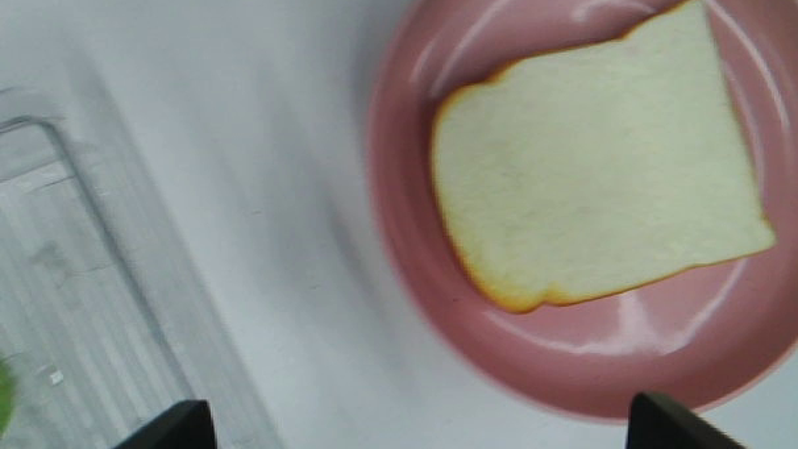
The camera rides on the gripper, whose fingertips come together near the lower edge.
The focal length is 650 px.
planar gripper move to the bread slice = Right: 7 centimeters / up: 2 centimeters
